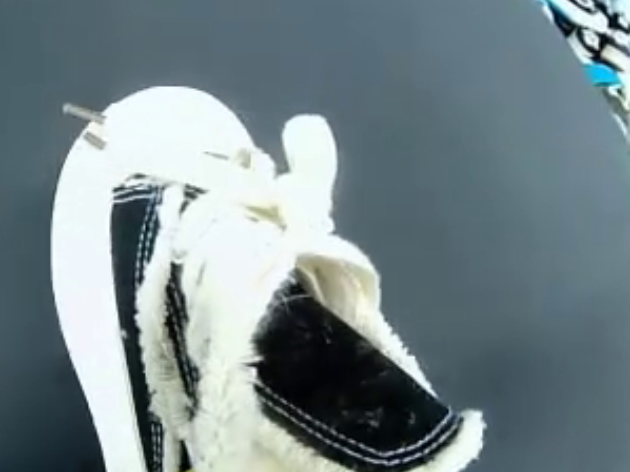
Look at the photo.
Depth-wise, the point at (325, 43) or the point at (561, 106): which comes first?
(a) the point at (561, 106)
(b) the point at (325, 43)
(b) the point at (325, 43)
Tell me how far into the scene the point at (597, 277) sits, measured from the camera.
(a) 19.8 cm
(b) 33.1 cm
(b) 33.1 cm
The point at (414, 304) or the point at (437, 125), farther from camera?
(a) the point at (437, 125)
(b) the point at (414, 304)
(a) the point at (437, 125)
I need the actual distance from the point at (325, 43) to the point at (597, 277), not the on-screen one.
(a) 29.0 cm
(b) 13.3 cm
(a) 29.0 cm
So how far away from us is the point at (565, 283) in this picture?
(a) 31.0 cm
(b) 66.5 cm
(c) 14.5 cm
(a) 31.0 cm
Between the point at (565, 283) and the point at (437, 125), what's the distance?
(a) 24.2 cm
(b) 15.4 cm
(b) 15.4 cm
